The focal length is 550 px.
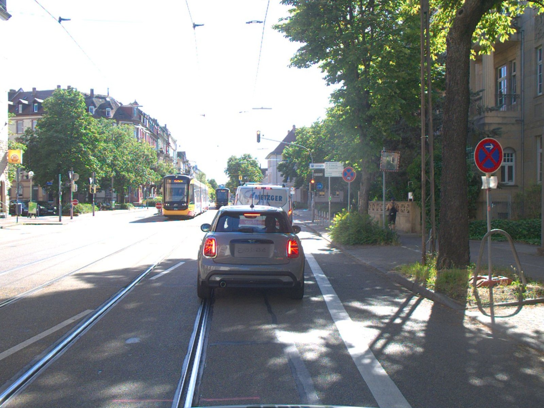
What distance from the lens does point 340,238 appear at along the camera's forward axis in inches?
824

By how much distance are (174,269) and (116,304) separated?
3820mm

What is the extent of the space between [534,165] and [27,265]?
23113 mm

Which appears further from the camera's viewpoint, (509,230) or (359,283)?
(509,230)

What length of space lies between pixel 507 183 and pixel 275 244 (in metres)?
22.6

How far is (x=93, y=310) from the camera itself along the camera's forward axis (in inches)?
302

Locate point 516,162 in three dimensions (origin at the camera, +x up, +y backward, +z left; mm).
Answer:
(2002, -27616, -12179)

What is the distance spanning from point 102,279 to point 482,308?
6876 mm

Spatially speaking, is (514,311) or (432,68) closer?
(514,311)

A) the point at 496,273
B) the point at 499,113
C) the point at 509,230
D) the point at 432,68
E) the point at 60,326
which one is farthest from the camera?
the point at 499,113

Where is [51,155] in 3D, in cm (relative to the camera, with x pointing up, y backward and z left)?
(522, -6198, 2516)

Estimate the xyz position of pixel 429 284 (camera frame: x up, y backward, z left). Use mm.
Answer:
(-1422, -10253, -2917)

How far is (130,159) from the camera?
3089 inches

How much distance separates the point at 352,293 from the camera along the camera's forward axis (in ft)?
31.2

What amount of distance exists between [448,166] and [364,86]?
8.05 m

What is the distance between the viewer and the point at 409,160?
2487 centimetres

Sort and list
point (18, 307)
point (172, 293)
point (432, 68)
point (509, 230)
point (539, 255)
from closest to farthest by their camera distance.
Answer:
point (18, 307)
point (172, 293)
point (432, 68)
point (539, 255)
point (509, 230)

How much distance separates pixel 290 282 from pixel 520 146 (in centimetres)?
2303

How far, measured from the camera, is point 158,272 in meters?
11.8

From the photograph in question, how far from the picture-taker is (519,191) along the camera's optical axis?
79.2ft

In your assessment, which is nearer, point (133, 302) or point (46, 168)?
point (133, 302)

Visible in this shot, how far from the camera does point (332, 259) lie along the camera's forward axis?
15.6m

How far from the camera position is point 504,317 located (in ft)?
26.2
